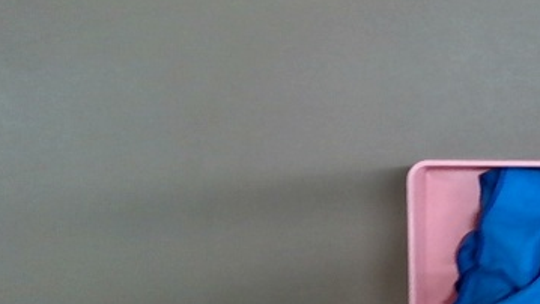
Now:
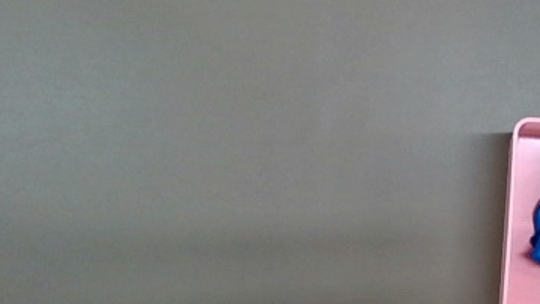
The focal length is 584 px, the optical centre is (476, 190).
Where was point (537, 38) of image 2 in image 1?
[447, 53]
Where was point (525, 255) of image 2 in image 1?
[448, 303]
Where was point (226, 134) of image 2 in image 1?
[92, 188]
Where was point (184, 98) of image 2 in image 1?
[37, 149]
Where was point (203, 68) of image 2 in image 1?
[57, 112]
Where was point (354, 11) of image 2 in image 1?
[228, 35]
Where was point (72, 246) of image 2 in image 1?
out of view
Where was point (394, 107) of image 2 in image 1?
[285, 144]
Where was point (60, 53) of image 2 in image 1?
out of view
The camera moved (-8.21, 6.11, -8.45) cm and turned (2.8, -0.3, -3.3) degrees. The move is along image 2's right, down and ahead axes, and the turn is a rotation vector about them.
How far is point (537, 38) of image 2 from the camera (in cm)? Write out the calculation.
Same point in image 1: (447, 53)
Lens distortion: small
Without the rotation = (447, 53) rotated by (-2.8, 0.3, 3.3) degrees = (457, 81)
Disparity in x = 457 − 537 = -80 px
Pixels from centre = 457 − 476 = -19 px
Depth = (focal length × move right − pixels from centre × move ahead) / disparity = (584 × (-8.21) − (-19) × (-8.45)) / (-80) = (-4794.64 − 160.55) / (-80) = -4955.19 / (-80) = 61.9 cm
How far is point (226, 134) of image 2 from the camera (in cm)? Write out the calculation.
Same point in image 1: (92, 188)
Lens distortion: small
Without the rotation = (92, 188) rotated by (-2.8, 0.3, 3.3) degrees = (96, 195)
Disparity in x = 96 − 226 = -130 px
Pixels from centre = 96 − 476 = -380 px
Depth = (focal length × move right − pixels from centre × move ahead) / disparity = (584 × (-8.21) − (-380) × (-8.45)) / (-130) = (-4794.64 − 3211) / (-130) = -8005.64 / (-130) = 61.6 cm
